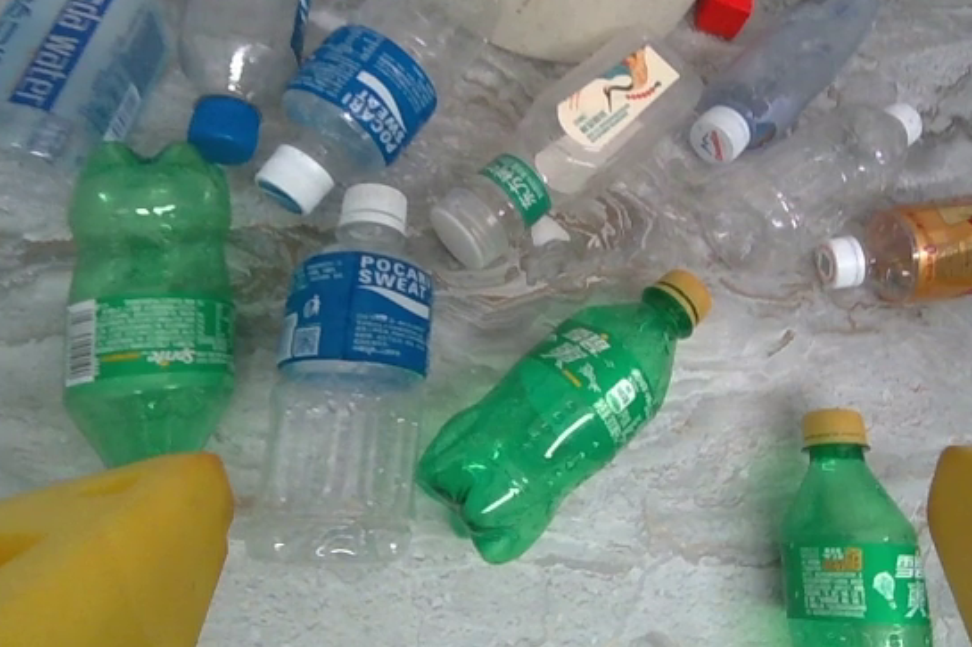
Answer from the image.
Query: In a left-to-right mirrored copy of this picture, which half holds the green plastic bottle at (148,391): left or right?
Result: Right.
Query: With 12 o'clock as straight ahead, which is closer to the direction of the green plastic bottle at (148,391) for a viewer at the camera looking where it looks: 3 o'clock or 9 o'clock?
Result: 9 o'clock.
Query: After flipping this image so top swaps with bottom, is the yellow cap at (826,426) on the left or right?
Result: Right.
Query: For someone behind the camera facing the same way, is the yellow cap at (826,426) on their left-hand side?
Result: No.
